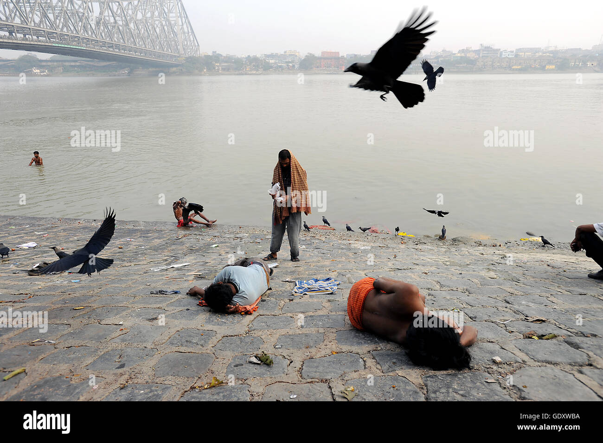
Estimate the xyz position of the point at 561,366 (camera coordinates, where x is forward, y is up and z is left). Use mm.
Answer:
(2398, -872, -1570)

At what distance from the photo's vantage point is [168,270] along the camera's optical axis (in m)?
5.00

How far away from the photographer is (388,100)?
40.0 meters

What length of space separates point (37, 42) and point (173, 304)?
4848 centimetres

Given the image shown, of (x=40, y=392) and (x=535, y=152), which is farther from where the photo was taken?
(x=535, y=152)

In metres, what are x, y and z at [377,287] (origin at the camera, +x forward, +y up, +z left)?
(2.90, -0.48, -0.56)

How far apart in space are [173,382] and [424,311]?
1.62 metres

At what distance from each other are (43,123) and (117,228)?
2201cm

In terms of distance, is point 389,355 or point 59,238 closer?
point 389,355

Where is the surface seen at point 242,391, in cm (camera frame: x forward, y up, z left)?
(226, -97, 33)

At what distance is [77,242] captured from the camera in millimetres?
6543

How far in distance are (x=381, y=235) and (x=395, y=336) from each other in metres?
5.24

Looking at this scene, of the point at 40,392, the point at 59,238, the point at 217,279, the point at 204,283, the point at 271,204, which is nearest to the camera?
the point at 40,392

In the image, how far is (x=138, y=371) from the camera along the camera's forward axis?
2.45m

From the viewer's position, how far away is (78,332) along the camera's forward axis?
299 centimetres

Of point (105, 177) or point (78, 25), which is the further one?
point (78, 25)

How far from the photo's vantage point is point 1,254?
5414mm

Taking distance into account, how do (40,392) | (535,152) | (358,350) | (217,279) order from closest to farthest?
1. (40,392)
2. (358,350)
3. (217,279)
4. (535,152)

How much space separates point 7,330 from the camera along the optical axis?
9.98ft

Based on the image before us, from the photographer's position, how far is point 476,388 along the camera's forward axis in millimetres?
2223

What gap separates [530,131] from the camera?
19.8 m

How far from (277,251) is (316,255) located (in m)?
0.70

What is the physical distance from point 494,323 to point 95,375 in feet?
9.21
